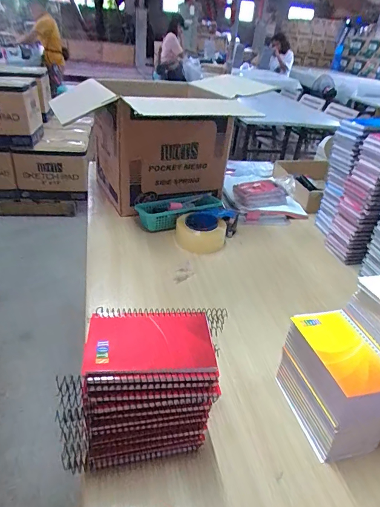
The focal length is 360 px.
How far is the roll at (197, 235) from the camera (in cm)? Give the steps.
Edges: (175, 232), (226, 232)
Physical size ≈ 12.0 cm
Size in pixels = 226 - 175 = 51 px
Distance from the camera = focal length × physical size / size in pixels = 360 × 12.0 / 51 = 84.7 cm
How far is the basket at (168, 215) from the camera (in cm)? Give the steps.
Edges: (138, 219), (223, 205)
Physical size ≈ 22.1 cm
Size in pixels = √((223 - 138)² + (219 - 205)²) = 86 px
Distance from the camera = focal length × physical size / size in pixels = 360 × 22.1 / 86 = 92.5 cm
